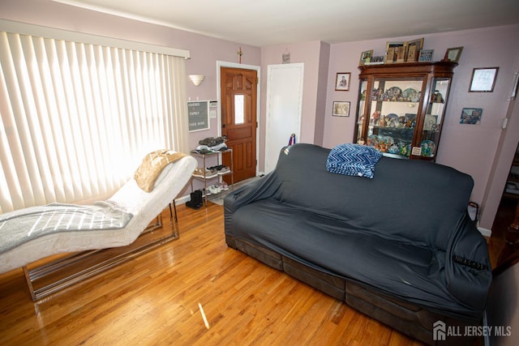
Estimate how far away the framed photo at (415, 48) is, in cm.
337.9
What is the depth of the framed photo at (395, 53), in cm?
347.9
